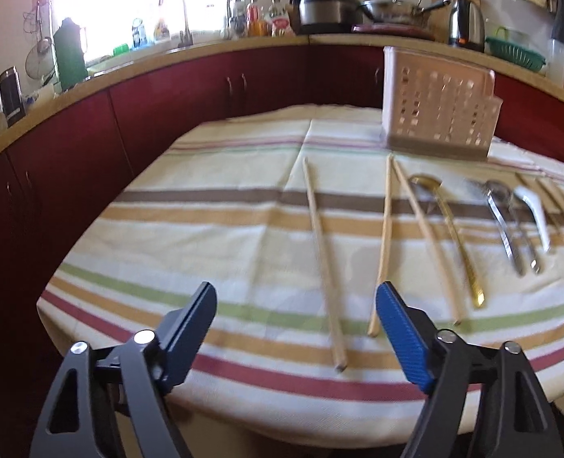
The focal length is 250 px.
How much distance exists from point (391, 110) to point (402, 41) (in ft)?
1.885

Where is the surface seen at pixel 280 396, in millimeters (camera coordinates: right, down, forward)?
(-2, 93, 118)

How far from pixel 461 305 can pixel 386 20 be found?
1.095 metres

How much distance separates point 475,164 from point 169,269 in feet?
1.349

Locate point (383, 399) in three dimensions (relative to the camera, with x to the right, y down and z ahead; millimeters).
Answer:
(54, 96, 108)

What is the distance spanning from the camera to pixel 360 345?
0.136m

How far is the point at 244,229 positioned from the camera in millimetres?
224

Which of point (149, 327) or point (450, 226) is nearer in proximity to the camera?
point (149, 327)

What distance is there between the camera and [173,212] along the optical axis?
0.838 ft

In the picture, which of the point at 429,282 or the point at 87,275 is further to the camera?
the point at 87,275

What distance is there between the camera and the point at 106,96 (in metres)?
0.460

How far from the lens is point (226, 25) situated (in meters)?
1.000

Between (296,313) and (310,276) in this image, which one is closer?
(296,313)

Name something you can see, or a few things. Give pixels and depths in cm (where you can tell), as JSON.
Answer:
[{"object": "single wooden chopstick", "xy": [324, 260], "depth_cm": 19.0}, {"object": "striped tablecloth", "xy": [236, 235], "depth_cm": 21.9}, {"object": "pink perforated basket", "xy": [440, 105], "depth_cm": 25.3}, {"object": "gold spoon", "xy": [456, 235], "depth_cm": 18.9}, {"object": "white spoon", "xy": [536, 215]}]

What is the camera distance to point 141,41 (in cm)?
79.9

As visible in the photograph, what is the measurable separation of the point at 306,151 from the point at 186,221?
0.184 m

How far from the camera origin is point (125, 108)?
517 millimetres

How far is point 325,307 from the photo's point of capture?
15.9 centimetres
